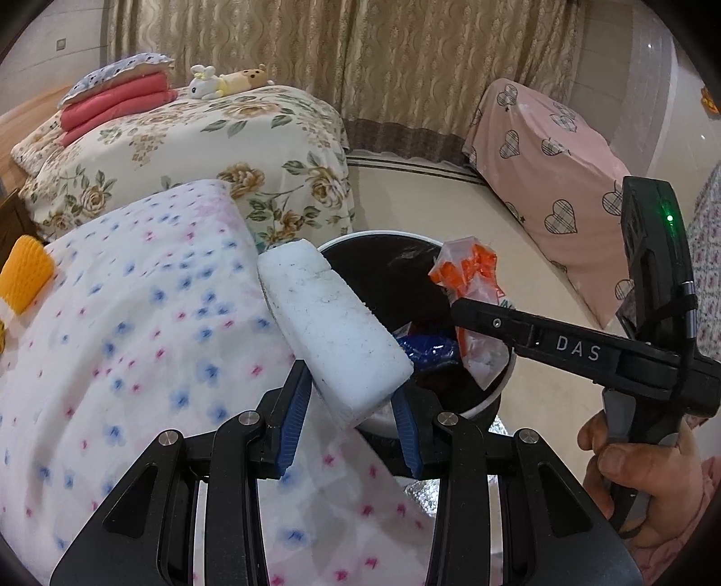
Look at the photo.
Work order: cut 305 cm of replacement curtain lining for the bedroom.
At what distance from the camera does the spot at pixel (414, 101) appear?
1.50m.
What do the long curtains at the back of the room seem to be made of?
They seem to be made of woven fabric.
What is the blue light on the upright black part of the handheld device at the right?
The light is green, not blue.
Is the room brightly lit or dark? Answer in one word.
Bright
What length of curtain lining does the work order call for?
The work order calls for 305 cm of curtain lining.
